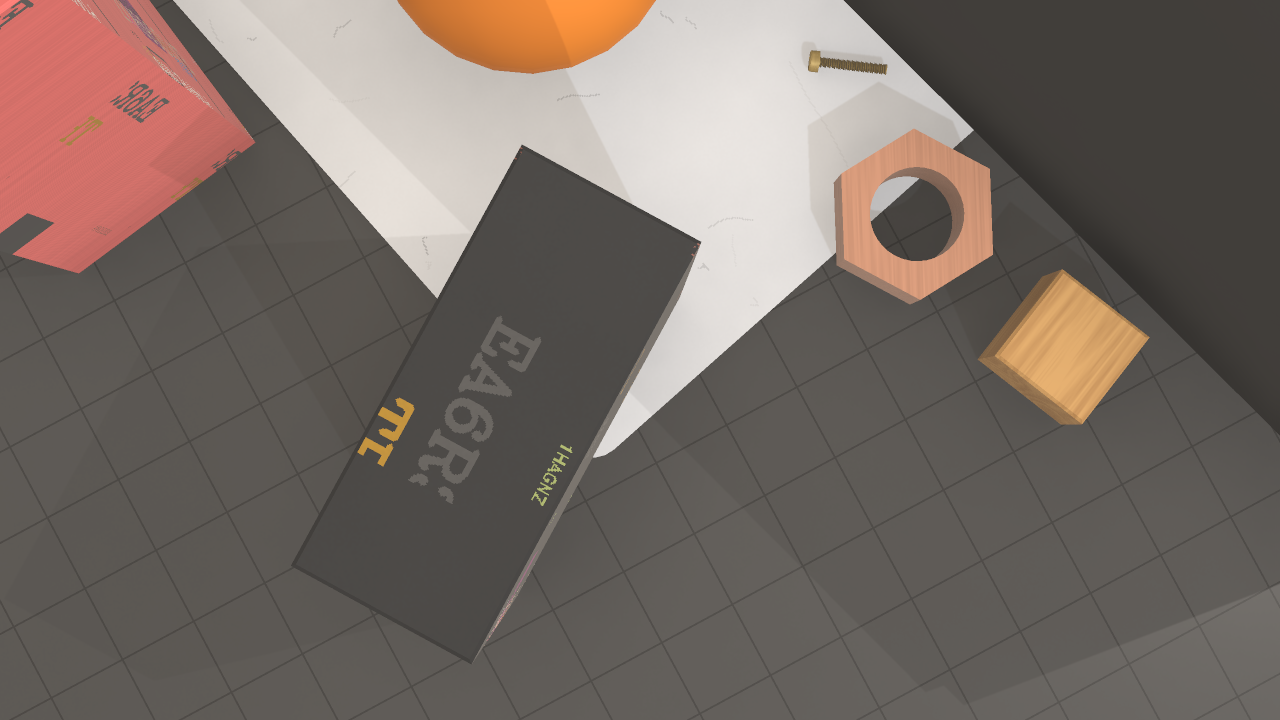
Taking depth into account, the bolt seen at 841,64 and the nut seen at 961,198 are 0.05 m apart.
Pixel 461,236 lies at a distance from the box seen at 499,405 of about 0.18 m.
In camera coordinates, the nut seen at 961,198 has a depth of 0.55 m.
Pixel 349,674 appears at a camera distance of 0.57 m.
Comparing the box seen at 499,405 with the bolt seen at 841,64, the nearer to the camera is the box.
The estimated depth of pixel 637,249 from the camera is 0.40 m.
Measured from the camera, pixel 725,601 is 0.57 m away.
